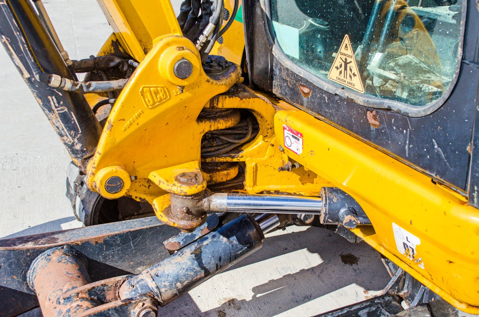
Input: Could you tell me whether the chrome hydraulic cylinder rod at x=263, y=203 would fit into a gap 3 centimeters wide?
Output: no
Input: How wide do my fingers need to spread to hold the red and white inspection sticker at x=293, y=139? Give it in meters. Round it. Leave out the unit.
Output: 0.07
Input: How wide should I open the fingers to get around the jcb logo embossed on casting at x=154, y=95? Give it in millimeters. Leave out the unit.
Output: 86
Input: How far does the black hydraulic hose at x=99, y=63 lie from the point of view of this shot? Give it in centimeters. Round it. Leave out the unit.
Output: 212
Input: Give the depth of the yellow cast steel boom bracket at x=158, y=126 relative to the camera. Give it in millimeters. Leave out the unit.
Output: 1790
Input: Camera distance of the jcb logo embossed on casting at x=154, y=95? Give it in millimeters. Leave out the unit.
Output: 1721
